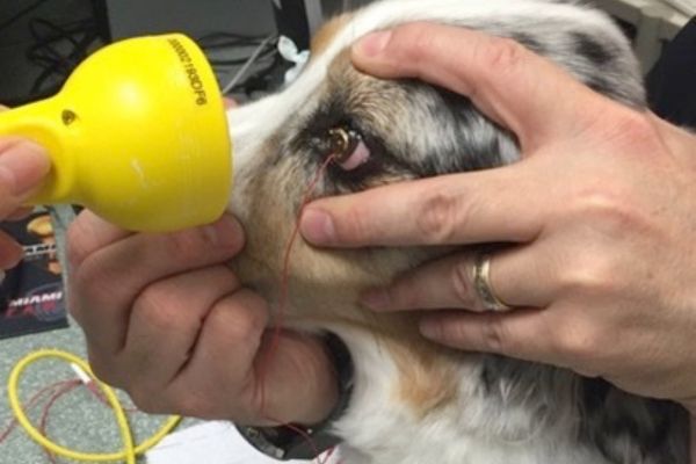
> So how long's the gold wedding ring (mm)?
21
